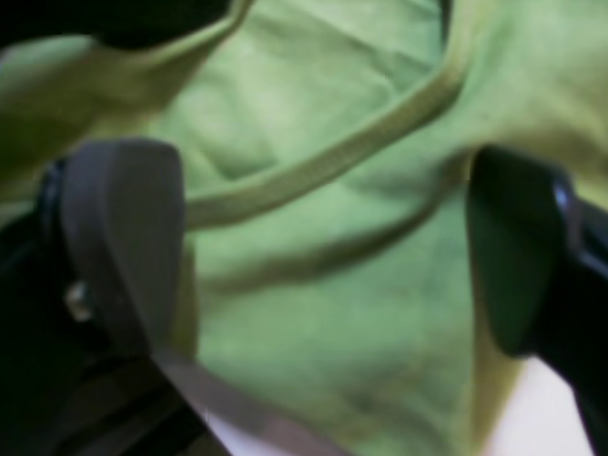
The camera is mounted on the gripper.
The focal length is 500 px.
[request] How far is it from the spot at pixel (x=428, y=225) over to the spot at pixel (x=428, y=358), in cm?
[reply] 3.2 cm
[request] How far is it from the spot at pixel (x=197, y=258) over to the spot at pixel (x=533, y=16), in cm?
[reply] 10.2 cm
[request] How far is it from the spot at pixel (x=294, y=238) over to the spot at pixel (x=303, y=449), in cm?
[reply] 7.0 cm
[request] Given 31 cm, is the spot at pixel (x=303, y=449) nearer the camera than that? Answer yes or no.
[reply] Yes
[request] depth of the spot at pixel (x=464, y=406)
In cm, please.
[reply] 11.8 cm
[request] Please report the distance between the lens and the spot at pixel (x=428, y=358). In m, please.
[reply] 0.119 m
